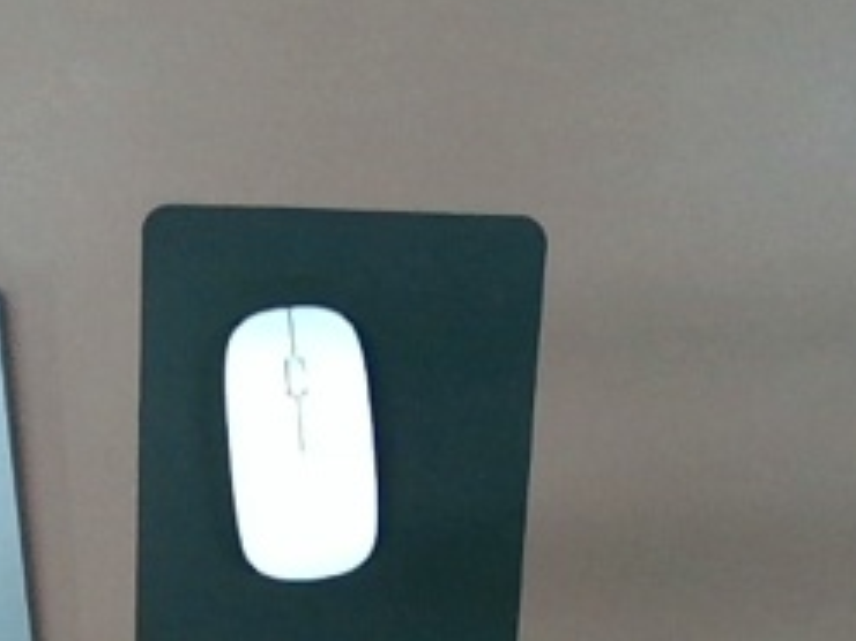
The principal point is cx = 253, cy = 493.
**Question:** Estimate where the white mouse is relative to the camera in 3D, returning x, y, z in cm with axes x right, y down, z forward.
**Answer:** (1.8, -3.4, 53.4)

